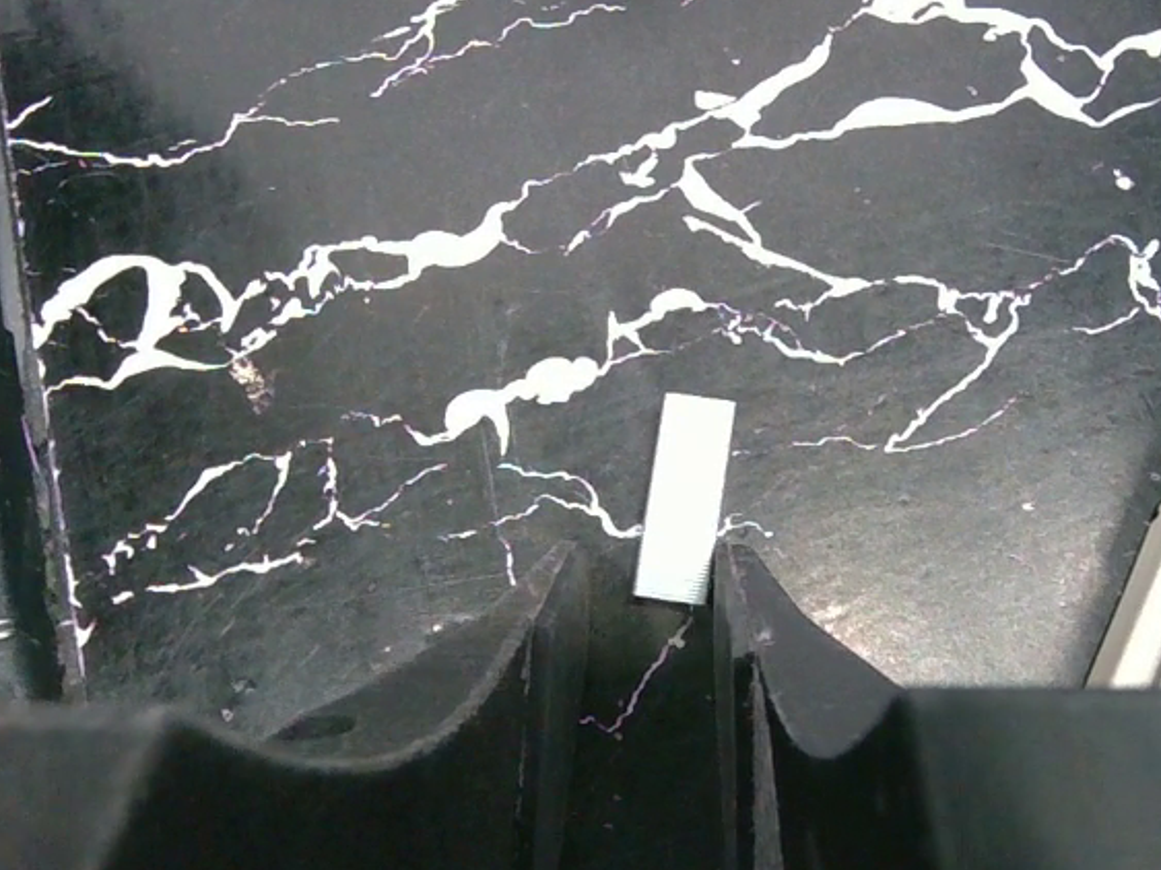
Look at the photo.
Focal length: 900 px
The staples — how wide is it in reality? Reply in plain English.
In reality, the staples is 0.013 m wide.
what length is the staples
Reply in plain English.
The actual length of the staples is close to 0.037 m.
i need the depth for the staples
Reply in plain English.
Seen from the camera, the staples lies at a depth of 0.158 m.
